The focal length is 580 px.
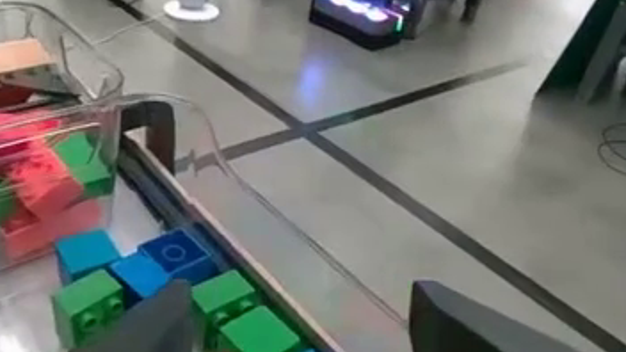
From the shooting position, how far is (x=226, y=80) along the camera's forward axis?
8.632 ft

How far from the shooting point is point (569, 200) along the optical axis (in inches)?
88.88

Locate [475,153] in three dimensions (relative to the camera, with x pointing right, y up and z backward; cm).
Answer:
(65.0, 8.6, -243.5)

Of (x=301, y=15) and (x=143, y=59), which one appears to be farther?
(x=301, y=15)

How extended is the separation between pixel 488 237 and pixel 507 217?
0.524ft

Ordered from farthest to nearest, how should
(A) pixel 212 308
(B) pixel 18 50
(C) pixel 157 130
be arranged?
1. (B) pixel 18 50
2. (C) pixel 157 130
3. (A) pixel 212 308

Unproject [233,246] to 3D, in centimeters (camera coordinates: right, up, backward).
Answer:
(-5.2, -4.5, -36.2)

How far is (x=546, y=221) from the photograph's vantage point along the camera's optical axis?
2117 mm

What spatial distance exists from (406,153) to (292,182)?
0.544 m

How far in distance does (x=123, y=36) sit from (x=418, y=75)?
1.511 meters

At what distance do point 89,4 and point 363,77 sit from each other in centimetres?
158.6

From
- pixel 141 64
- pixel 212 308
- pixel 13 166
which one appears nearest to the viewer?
pixel 212 308

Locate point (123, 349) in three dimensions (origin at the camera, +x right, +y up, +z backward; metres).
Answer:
(-0.025, -0.023, -0.071)

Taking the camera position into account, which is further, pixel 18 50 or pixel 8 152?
pixel 18 50

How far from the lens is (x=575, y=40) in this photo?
2.922 metres

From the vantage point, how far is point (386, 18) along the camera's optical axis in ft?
10.515

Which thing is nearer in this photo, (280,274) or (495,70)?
(280,274)

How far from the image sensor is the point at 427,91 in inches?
113.03

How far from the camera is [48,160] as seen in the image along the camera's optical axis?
33.5cm

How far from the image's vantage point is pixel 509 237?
1995mm

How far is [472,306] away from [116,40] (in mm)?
2976

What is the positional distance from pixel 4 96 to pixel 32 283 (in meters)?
0.232

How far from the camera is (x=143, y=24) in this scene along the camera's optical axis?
9.894 ft
